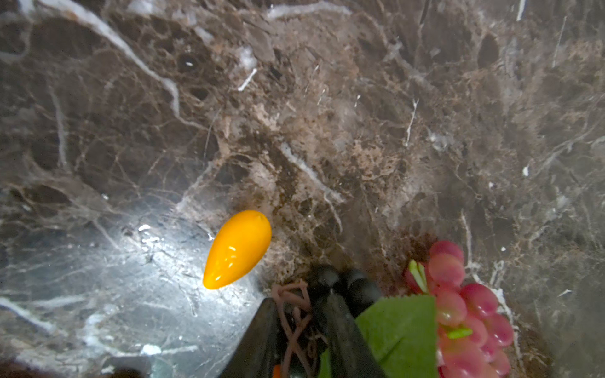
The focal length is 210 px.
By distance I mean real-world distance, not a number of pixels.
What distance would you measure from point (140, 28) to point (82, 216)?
8.2 centimetres

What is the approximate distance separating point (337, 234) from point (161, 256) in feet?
0.315

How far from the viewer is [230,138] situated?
10.5 cm

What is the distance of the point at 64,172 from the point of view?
9.3 centimetres

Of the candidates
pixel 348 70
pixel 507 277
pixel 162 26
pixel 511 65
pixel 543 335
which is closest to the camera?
pixel 162 26

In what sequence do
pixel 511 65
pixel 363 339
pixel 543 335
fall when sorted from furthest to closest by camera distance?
pixel 543 335 > pixel 511 65 > pixel 363 339

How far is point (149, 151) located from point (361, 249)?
0.126 m

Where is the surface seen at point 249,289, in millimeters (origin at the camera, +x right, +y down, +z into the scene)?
(-31, 56, 124)

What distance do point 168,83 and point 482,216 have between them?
0.208 meters

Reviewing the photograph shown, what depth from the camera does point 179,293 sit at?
0.377 ft

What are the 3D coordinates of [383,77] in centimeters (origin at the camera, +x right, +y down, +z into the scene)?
(4.4, -5.6, 11.5)

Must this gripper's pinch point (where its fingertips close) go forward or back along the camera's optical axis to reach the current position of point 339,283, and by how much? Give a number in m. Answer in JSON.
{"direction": "forward", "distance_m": 0.026}

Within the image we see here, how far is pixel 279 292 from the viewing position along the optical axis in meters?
0.124

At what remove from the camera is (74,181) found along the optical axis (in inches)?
3.70

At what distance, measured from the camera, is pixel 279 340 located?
10.1 centimetres

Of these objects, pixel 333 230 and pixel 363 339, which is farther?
pixel 333 230

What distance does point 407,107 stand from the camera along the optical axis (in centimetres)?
12.2

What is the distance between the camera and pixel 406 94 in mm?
120

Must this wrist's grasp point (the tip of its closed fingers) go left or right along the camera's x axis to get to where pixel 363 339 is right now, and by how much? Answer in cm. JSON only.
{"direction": "right", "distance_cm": 2.1}

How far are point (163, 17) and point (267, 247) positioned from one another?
104 millimetres

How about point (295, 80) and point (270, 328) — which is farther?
point (295, 80)

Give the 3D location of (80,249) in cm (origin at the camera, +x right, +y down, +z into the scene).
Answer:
(-10.5, 2.7, 10.0)

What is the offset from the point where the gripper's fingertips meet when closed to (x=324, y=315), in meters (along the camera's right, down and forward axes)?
(0.011, 0.004, 0.001)

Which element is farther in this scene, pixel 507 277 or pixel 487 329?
pixel 507 277

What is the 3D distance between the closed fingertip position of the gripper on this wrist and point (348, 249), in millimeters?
51

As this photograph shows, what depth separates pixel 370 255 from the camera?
0.138 m

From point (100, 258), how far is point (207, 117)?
0.272ft
